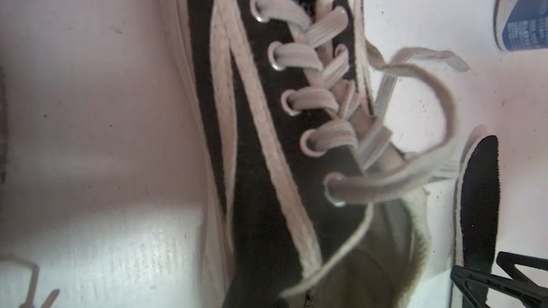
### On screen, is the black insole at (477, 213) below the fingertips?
no

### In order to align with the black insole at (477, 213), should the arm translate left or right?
right

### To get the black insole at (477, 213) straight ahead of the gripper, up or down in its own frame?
down

